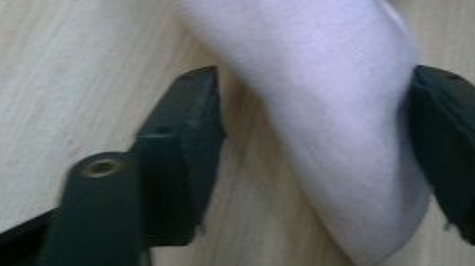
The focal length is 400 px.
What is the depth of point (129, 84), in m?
0.109
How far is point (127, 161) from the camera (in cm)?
6.8
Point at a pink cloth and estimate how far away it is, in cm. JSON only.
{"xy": [310, 38], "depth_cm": 8.8}
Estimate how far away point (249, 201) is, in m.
0.104
